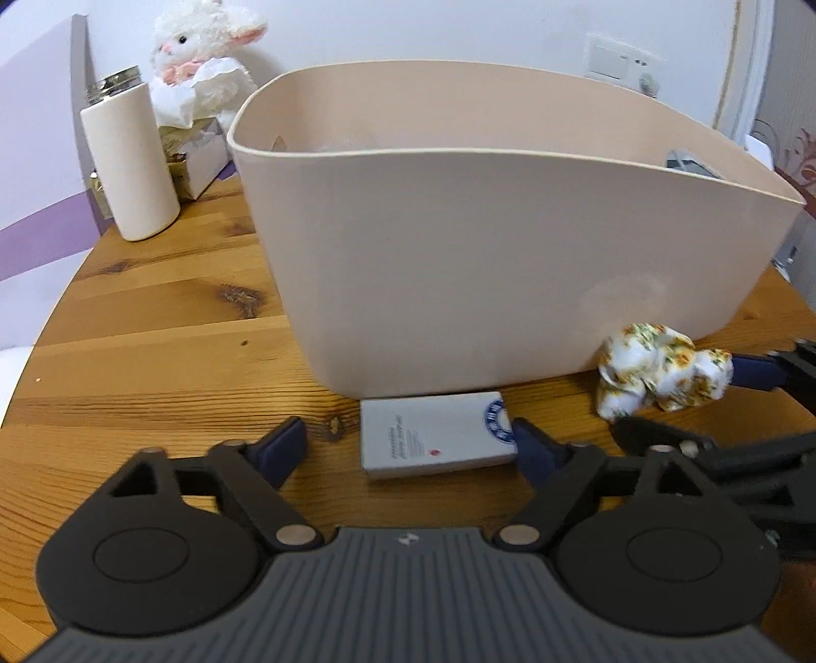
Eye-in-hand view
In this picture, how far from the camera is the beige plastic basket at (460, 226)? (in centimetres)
9.1
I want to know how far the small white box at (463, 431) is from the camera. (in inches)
5.7
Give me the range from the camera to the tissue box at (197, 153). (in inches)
12.0
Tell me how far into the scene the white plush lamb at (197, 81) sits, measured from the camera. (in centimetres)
29.6
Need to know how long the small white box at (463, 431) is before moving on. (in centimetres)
5.9
